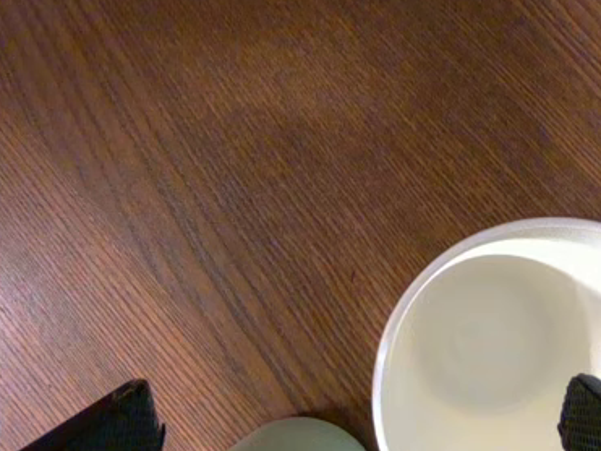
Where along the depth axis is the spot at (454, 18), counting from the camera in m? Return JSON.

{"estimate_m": 0.194}

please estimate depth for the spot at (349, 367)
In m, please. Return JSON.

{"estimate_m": 0.193}

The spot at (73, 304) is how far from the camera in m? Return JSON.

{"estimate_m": 0.211}

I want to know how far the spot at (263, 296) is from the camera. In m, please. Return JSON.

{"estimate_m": 0.200}

